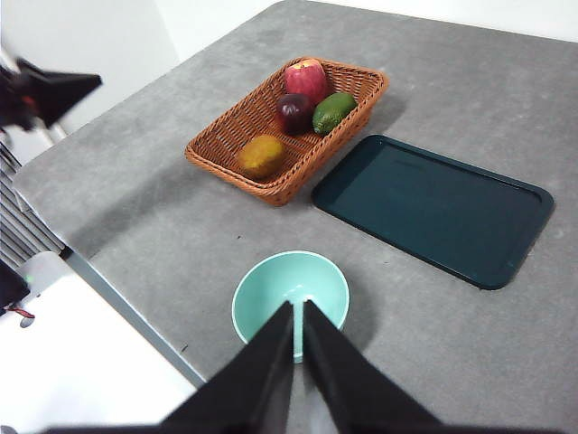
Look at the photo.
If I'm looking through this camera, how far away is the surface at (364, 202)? 0.541 metres or so.
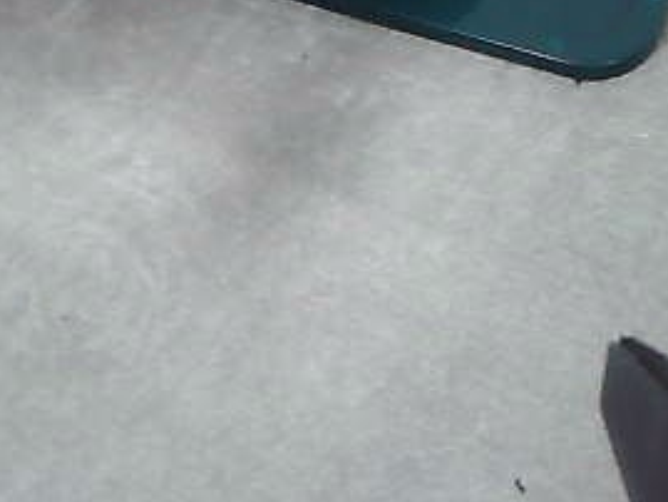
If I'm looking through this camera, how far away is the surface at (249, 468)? 0.374 metres or so.
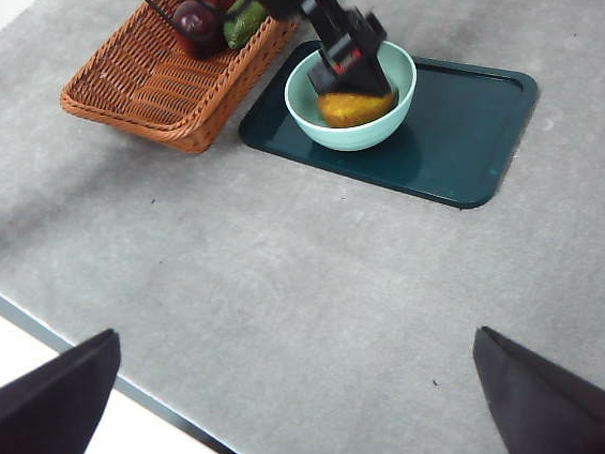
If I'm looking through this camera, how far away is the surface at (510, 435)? 0.106 metres or so.
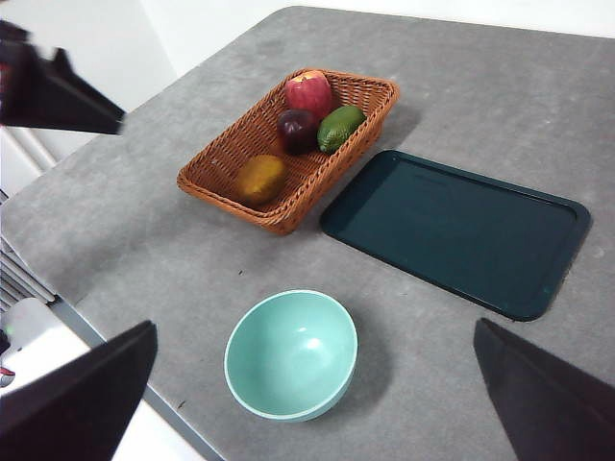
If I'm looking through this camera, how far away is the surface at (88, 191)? 0.697 metres or so.
